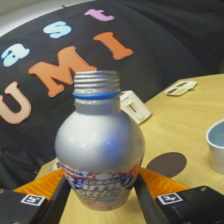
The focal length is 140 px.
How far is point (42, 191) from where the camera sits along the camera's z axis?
0.079m

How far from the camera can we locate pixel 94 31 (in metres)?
0.636

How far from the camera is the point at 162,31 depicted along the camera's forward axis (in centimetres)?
64.7

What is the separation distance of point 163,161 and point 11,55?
0.880m

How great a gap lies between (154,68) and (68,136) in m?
0.734

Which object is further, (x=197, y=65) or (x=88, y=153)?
(x=197, y=65)

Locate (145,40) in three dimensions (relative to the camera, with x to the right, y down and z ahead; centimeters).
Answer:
(19.0, -44.7, 67.1)

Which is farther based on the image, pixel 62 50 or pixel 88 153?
pixel 62 50

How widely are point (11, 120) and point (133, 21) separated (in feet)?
3.075

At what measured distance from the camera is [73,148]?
7.5 cm

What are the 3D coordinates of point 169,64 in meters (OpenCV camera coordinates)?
(0.322, -0.295, 0.700)

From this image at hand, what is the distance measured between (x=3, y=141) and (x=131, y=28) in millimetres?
1049

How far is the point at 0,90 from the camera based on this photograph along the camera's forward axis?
0.620 m

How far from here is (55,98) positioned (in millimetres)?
683

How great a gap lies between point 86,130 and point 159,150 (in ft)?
0.828

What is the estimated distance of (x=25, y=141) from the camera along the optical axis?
69.3 cm

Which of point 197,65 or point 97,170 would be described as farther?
point 197,65

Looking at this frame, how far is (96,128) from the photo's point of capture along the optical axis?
0.076 m

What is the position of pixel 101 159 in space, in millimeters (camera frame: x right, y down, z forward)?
(-5, 30, 73)

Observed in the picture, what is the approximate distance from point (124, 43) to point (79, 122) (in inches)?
28.42

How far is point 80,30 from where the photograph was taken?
62.6cm
